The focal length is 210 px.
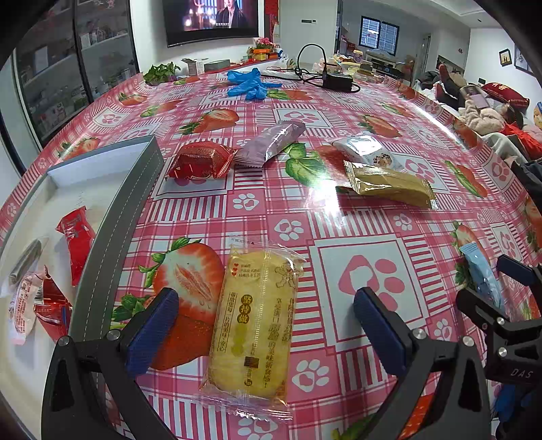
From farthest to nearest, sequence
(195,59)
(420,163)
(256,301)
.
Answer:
(195,59)
(420,163)
(256,301)

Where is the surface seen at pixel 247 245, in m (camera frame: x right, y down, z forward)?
(-0.012, 0.009, 0.131)

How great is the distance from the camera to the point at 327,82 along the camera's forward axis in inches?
14.39

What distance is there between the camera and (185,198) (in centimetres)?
15.6

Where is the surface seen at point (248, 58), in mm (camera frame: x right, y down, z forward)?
(-254, -2496, 2220)

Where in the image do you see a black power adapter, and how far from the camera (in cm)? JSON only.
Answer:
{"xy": [336, 81], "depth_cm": 36.0}

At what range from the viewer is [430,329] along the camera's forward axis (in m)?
0.090

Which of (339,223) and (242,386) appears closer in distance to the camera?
(242,386)

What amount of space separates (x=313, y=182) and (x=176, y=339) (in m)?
0.151

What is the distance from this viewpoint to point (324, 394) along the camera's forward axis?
7.7cm

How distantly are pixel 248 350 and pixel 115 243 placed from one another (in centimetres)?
10.5

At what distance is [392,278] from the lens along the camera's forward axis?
115mm

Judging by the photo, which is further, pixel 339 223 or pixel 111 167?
pixel 111 167

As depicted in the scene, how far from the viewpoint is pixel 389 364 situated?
59mm

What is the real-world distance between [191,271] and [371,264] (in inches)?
4.44

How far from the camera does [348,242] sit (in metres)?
0.131

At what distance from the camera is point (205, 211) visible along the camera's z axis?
0.147 m

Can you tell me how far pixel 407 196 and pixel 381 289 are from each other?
8.9cm
